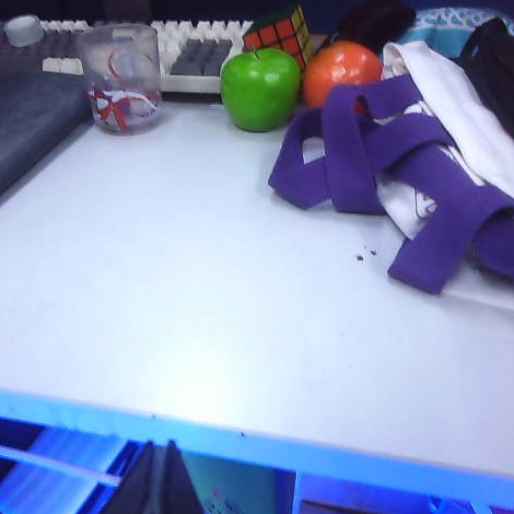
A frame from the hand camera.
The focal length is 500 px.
Prompt: How much jaw opening does the green apple at (259, 81) require?
Response: 7.6 cm

Prompt: What's the length of the vector from the keyboard at (194, 49) to the green apple at (259, 81)?
Response: 15.2 cm

Prompt: Farther one, the green apple at (259, 81) or the keyboard at (194, 49)?
Response: The keyboard

